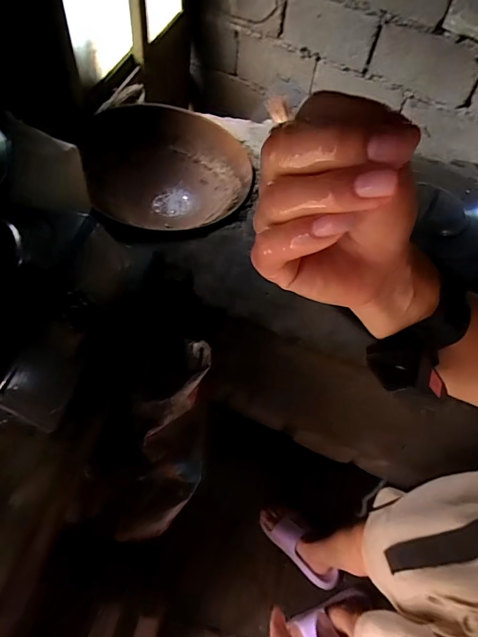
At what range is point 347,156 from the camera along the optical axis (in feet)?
0.471

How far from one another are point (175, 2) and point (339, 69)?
0.714 meters

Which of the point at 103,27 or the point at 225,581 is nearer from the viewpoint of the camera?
the point at 225,581

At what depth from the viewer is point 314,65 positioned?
1.739 meters

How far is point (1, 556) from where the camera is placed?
18.02 inches

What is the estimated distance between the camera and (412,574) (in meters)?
0.544

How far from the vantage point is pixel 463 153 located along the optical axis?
1.589 meters

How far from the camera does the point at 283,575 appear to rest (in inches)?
49.03

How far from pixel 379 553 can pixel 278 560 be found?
75.7cm

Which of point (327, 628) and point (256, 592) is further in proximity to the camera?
point (256, 592)

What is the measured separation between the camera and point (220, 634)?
3.587 ft

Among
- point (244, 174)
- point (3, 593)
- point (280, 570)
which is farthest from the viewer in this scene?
point (280, 570)

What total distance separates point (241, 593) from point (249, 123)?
1458mm

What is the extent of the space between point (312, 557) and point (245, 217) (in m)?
0.971

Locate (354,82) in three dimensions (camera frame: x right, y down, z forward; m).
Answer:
(0.501, -1.023, 1.735)

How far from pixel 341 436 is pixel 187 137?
999mm

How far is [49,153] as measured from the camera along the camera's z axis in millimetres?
758

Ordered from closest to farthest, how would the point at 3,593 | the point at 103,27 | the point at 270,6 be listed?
the point at 3,593 < the point at 103,27 < the point at 270,6

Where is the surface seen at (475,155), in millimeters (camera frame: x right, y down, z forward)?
(934, -645, 1585)

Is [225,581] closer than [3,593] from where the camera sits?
No

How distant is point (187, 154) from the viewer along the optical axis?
1241 mm

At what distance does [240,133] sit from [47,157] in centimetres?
69.1

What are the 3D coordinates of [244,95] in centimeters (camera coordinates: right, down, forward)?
(3.0, -113.2, 204.0)
